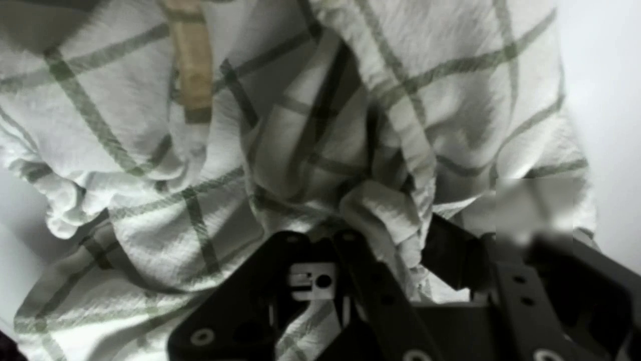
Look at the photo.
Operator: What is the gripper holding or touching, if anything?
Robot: The gripper's jaws appear to be touching the fabric right in front of them.
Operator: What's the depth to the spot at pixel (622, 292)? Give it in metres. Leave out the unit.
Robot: 0.108
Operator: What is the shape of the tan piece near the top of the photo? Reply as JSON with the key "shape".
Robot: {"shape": "long narrow strip"}
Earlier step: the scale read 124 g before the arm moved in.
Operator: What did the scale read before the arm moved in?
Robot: The scale read 124 g.
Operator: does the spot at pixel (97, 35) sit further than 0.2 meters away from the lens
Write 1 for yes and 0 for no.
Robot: 0
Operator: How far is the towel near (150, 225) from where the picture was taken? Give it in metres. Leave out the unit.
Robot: 0.150
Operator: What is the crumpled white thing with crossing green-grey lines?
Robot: a checked cloth
